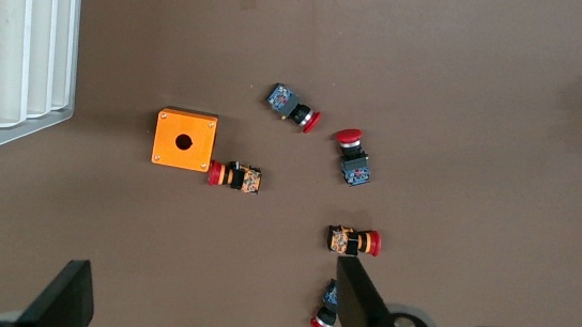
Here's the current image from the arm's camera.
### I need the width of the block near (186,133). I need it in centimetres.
7.7 centimetres

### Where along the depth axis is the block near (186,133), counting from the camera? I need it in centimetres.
55.4 centimetres

